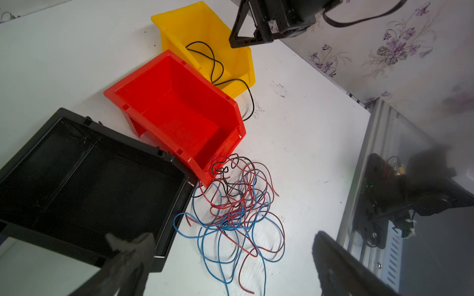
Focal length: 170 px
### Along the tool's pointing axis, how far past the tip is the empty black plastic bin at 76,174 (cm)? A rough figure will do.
13 centimetres.

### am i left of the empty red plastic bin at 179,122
No.

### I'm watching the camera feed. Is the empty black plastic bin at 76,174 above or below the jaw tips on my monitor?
Above.

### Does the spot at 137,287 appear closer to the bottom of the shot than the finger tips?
Yes.

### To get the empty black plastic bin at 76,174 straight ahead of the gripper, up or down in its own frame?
Down.

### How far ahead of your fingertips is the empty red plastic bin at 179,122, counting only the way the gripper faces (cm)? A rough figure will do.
23 centimetres.

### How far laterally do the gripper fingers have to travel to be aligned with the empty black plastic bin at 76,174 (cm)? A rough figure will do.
Left by 22 centimetres.

